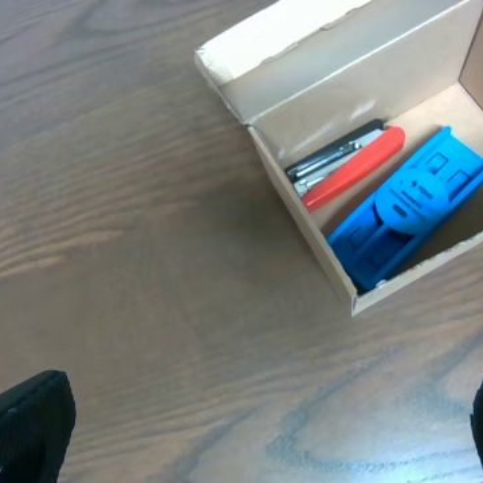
The box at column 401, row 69 lies to the gripper's right.
The remaining forward travel before the fingers are even with the box is 28.2 cm.
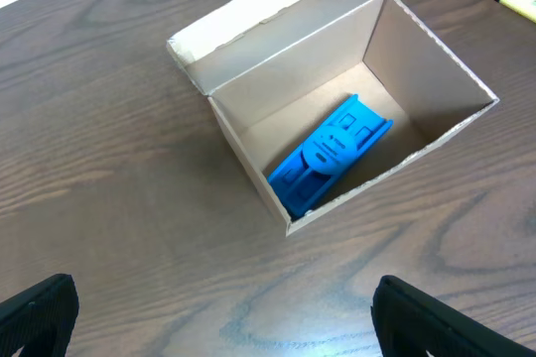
The box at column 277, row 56 lies to the gripper's right.
The remaining forward travel before the fingers are even with the box is 25.3 cm.
